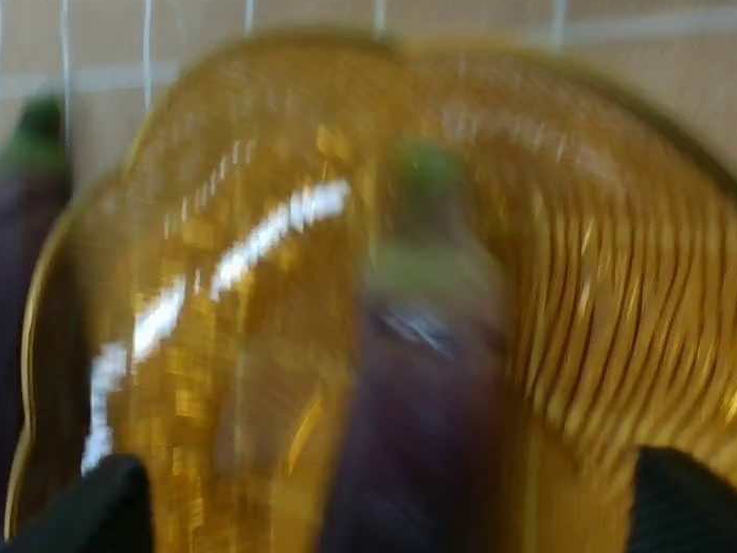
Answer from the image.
How much farther away does the spot at (x=193, y=291) sit than the spot at (x=515, y=460)?
A: 53 mm
B: 133 mm
C: 84 mm
-> A
In this picture, how far from the camera is the spot at (x=429, y=545)?
A: 64 mm
B: 111 mm
C: 191 mm
-> C
Which sits closer to the camera, the spot at (x=286, y=529) or the spot at (x=618, y=199), in this frame?
A: the spot at (x=286, y=529)
B: the spot at (x=618, y=199)
-> B
